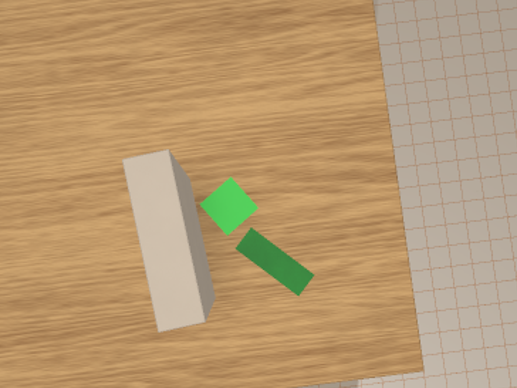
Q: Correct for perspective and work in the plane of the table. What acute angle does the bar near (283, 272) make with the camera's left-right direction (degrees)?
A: 37°
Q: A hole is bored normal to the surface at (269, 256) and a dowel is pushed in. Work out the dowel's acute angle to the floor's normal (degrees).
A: 0°
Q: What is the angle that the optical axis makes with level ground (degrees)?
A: 84°
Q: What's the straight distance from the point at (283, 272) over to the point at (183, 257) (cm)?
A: 22.9 centimeters
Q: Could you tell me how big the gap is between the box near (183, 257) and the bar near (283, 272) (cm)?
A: 3.4 centimeters
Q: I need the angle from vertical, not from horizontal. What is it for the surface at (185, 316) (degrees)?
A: 90°
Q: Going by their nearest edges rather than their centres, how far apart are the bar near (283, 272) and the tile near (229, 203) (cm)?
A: 1.1 centimeters
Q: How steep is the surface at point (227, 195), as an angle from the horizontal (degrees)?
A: 0°
